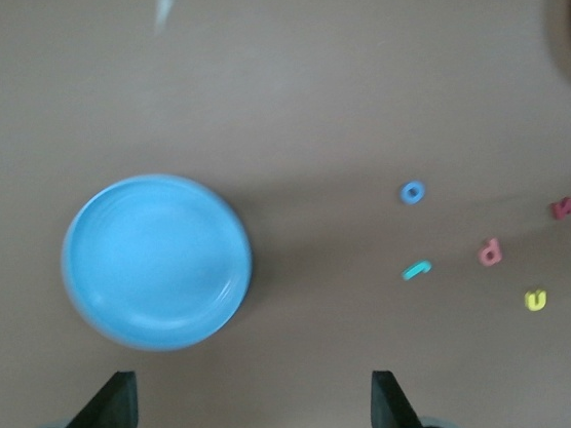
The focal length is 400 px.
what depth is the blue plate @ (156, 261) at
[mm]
447 millimetres.

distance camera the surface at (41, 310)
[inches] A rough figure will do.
18 inches.

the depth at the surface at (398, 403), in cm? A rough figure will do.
12 centimetres.

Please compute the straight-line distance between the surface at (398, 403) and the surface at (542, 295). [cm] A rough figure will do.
50 centimetres.

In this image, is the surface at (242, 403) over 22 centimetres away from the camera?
Yes.

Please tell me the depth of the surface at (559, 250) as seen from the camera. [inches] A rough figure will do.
20 inches.

